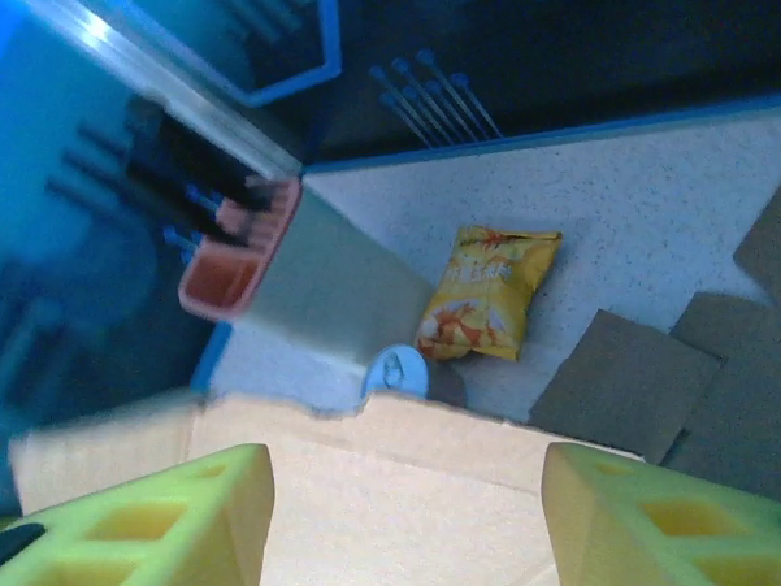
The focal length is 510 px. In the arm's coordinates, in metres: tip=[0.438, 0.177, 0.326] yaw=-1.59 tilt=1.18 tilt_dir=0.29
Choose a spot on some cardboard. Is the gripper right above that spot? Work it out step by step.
Cardboard: at (404, 493)
Where the gripper would land: (726, 584)
Error right in the picture ≈ -0.048 m
Error up in the picture ≈ 0.013 m
Picture right, in the arm's axes = (cos(yaw), sin(yaw)) = (cos(-1.59), sin(-1.59)) = (-0.019, -1.000)
Picture up, in the arm's axes = (-sin(yaw), cos(yaw)) = (1.000, -0.019)
Move = error right × picture right + error up × picture up = -0.048 × (-0.019, -1.000) + 0.013 × (1.000, -0.019) = (0.014, 0.048) m
Target = tip + move = (0.438, 0.177) + (0.014, 0.048) = (0.452, 0.225) m
Length of the move = √(0.014² + 0.048²) = 0.050 m
Lined up (within 0.02 m)? 0.050 ≥ 0.02, so no
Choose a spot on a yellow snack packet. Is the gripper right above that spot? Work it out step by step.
Yellow snack packet: at (477, 311)
Where the gripper would land: (726, 584)
Error right in the picture ≈ -0.123 m
Error up in the picture ≈ 0.215 m
Picture right, in the arm's axes = (cos(yaw), sin(yaw)) = (cos(-1.59), sin(-1.59)) = (-0.019, -1.000)
Picture up, in the arm's axes = (-sin(yaw), cos(yaw)) = (1.000, -0.019)
Move = error right × picture right + error up × picture up = -0.123 × (-0.019, -1.000) + 0.215 × (1.000, -0.019) = (0.217, 0.119) m
Target = tip + move = (0.438, 0.177) + (0.217, 0.119) = (0.655, 0.296) m
Length of the move = √(0.217² + 0.119²) = 0.247 m
Lined up (within 0.02 m)? 0.247 ≥ 0.02, so no
